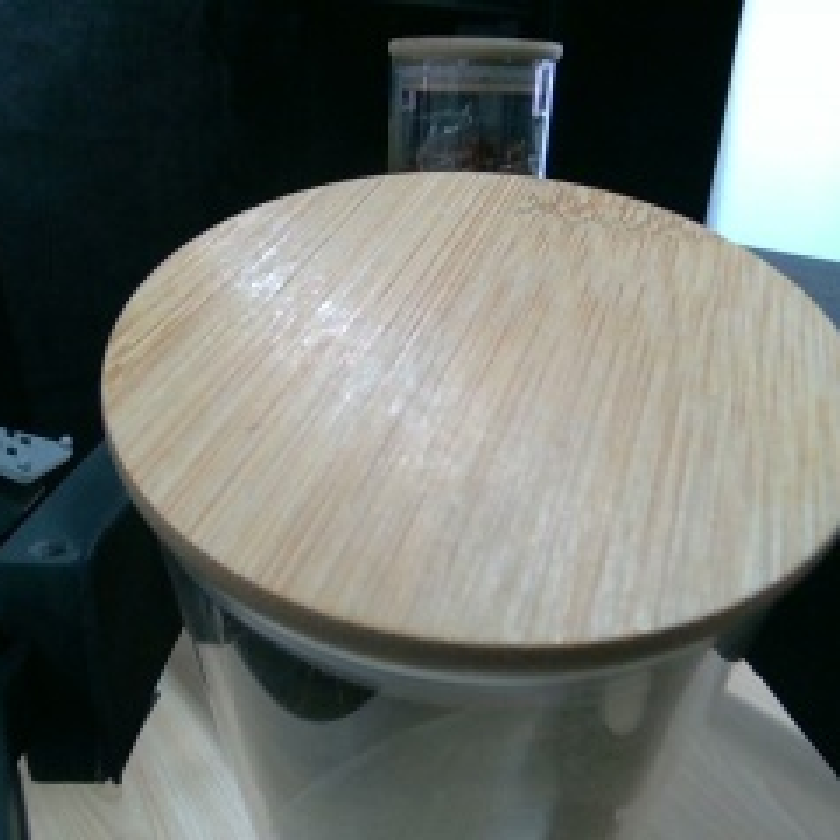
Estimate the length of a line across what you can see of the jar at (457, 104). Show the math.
Real size ~ 6.4 cm
Edges: (390, 101), (551, 109)
Apparent size = sqrt((551 - 390)**2 + (109 - 101)**2) = 161 px
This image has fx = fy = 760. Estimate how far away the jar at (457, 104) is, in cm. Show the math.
Distance = focal length * real size / apparent size = 760 * 6.4 / 161 = 30.2 cm
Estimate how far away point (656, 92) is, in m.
1.508
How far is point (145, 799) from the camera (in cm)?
32.9
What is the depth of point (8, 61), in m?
1.030
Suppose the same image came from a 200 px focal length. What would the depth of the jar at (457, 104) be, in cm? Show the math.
Distance = focal length * real size / apparent size = 200 * 6.4 / 161 = 8.0 cm
